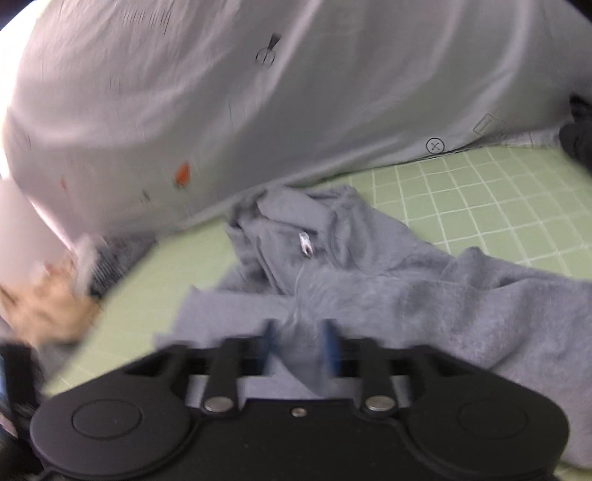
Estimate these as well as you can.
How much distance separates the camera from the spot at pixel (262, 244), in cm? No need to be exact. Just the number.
32
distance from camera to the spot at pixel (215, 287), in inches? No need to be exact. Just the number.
13
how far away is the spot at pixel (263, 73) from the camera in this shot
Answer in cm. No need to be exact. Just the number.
32
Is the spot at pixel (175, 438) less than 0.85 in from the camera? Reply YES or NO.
NO
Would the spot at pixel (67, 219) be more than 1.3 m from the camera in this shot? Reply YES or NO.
NO
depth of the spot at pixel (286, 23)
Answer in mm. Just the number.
261
